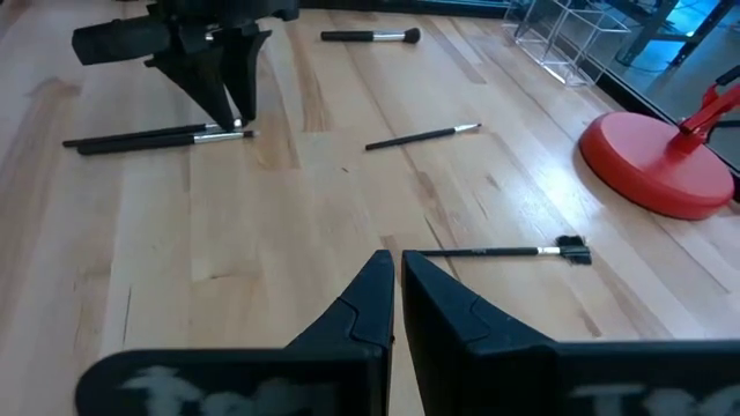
(1) Depth estimate for point (232, 195), please.
Solution: I'd say 285 millimetres.
(2) How far does the camera sit from point (123, 303)?
Solution: 218 millimetres, roughly.
(3) Give me the depth of point (516, 201).
Solution: Approximately 337 millimetres.
(4) Give me the depth of point (310, 97).
Solution: 389 millimetres or so.
(5) what depth is point (272, 132) at
Solution: That's 342 millimetres.
(6) Which one is closer to the lens, point (214, 234) or point (720, 37), in this image?
Solution: That's point (214, 234).
(7) Can you measure point (214, 234) to point (232, 195)?
Solution: Just about 37 millimetres.
